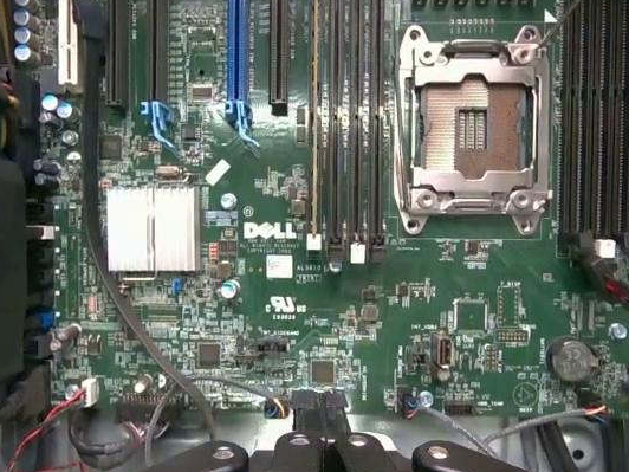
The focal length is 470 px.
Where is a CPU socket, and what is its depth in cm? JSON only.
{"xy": [475, 96], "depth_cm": 22.8}
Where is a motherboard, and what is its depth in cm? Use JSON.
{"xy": [357, 167], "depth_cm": 23.1}
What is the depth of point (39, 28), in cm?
23.7
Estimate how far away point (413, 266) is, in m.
0.234
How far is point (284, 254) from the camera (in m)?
0.236
